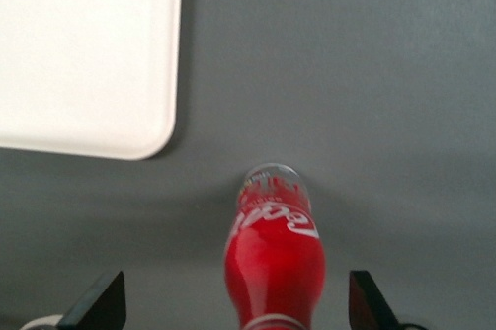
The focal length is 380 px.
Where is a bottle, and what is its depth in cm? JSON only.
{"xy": [275, 255], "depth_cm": 16.7}
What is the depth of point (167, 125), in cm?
28.7
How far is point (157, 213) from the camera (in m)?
0.302
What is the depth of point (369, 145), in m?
0.291
